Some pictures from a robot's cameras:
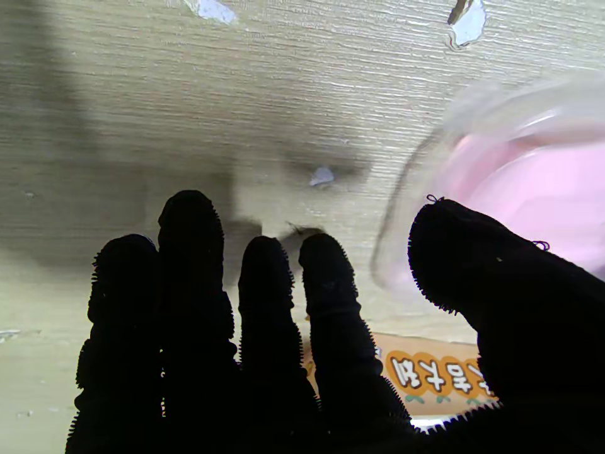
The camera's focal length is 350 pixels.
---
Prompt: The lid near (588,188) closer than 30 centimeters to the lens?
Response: yes

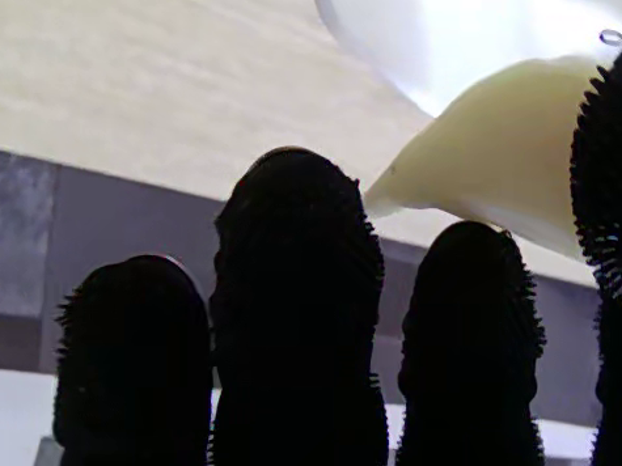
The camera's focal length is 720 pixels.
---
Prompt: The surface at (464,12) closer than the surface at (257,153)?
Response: yes

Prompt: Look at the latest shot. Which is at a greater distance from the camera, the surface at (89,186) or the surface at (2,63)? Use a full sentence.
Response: Comparing the surface at (2,63) and the surface at (89,186), the more distant object is the surface at (89,186).

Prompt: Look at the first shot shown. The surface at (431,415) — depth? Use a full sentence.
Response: Judging by eye, the surface at (431,415) is 19.2 centimeters from the camera.

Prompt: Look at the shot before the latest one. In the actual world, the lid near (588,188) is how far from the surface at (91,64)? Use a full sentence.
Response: The lid near (588,188) and the surface at (91,64) are 17.8 centimeters apart.

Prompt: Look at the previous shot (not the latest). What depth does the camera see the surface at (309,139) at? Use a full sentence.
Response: The distance between the lens and the surface at (309,139) is 10.8 centimeters.

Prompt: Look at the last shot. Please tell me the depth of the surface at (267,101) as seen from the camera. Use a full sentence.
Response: The camera sees the surface at (267,101) at a depth of 28.4 centimeters.

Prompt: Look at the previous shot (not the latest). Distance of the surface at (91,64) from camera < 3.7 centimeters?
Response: no

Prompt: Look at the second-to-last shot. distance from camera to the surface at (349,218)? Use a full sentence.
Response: Seen from the camera, the surface at (349,218) lies at a depth of 13.7 centimeters.

